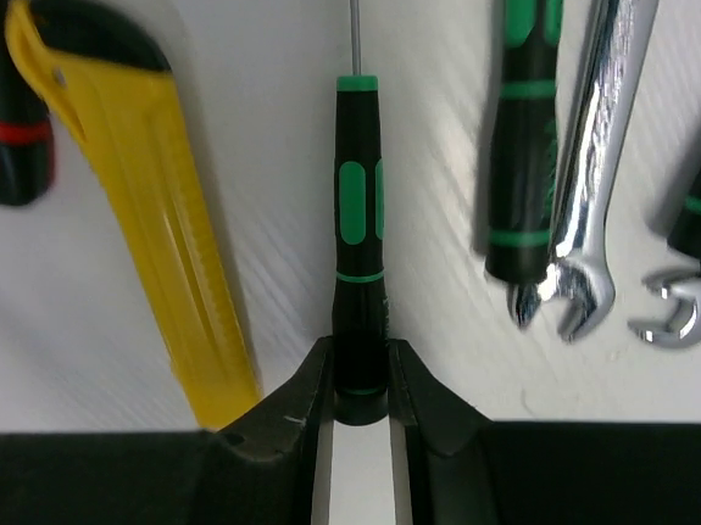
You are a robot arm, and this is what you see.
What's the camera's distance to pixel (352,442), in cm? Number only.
16.3

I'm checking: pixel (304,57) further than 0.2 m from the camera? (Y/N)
N

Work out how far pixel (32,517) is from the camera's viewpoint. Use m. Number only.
0.031

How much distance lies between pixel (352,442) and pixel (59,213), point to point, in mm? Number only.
114

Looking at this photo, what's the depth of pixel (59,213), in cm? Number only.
13.3

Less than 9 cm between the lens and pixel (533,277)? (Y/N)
N

